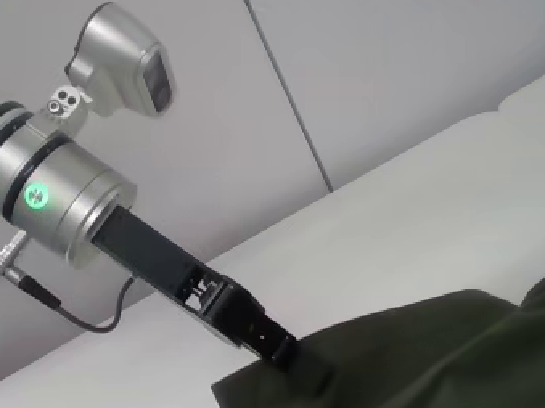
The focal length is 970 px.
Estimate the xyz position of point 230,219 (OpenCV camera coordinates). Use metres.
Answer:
(-0.038, 0.014, 0.874)

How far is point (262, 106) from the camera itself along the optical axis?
857 millimetres

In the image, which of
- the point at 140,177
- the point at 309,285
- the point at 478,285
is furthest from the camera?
the point at 140,177

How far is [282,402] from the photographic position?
0.576 metres

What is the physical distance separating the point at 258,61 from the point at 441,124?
0.190m

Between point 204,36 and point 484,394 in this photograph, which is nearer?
point 484,394

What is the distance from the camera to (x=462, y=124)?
882mm

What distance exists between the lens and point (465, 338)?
0.558 meters

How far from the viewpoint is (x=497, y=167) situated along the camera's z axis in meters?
0.761

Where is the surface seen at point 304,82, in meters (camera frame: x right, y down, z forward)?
(0.029, -0.108, 0.863)

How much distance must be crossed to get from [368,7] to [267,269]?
10.17 inches

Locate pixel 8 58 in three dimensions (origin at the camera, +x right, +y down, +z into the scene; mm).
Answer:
(-210, -116, 778)

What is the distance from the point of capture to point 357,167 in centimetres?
89.9

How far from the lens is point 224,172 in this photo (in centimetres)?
86.1

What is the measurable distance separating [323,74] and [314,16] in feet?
0.170

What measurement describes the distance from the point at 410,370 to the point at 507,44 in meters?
0.458

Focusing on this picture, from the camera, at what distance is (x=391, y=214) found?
0.769m

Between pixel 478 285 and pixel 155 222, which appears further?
pixel 155 222

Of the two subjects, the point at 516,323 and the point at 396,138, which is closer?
the point at 516,323

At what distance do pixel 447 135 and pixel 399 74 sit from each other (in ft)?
0.235

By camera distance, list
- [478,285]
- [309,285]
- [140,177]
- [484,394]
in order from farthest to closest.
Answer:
[140,177]
[309,285]
[478,285]
[484,394]

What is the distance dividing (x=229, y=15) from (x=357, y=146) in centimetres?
17.2

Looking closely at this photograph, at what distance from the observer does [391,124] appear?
898mm
